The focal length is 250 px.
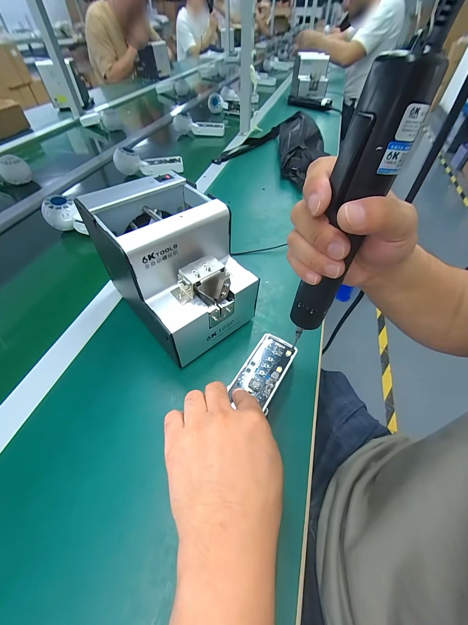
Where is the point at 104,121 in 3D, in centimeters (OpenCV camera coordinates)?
(-44.6, -65.7, 85.5)

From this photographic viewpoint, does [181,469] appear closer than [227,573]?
No

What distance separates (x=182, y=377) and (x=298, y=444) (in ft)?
0.49

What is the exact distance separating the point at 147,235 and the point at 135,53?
1660 millimetres

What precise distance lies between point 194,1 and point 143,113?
818 mm

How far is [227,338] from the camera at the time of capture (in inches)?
13.25

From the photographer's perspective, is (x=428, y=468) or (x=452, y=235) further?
(x=452, y=235)

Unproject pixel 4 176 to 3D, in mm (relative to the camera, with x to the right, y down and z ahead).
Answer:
(-558, -329, 604)

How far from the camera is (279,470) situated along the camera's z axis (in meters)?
0.17

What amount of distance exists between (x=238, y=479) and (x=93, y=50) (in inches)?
84.87

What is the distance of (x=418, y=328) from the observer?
0.905ft

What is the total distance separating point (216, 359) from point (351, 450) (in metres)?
0.27

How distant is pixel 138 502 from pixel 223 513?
0.410 ft

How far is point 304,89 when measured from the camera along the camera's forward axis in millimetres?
1059

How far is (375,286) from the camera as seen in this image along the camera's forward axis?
0.24 m

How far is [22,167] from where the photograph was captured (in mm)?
609

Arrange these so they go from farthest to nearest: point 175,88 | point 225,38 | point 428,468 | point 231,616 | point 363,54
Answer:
1. point 225,38
2. point 363,54
3. point 175,88
4. point 428,468
5. point 231,616

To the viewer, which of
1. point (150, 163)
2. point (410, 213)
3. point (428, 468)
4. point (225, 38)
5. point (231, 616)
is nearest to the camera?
point (231, 616)

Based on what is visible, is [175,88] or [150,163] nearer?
[150,163]

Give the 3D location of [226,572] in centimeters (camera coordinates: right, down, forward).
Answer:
(-0.4, 13.9, 13.3)

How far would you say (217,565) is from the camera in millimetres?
135

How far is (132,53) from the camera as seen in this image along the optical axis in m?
1.28

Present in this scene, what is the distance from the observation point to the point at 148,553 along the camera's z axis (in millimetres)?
206
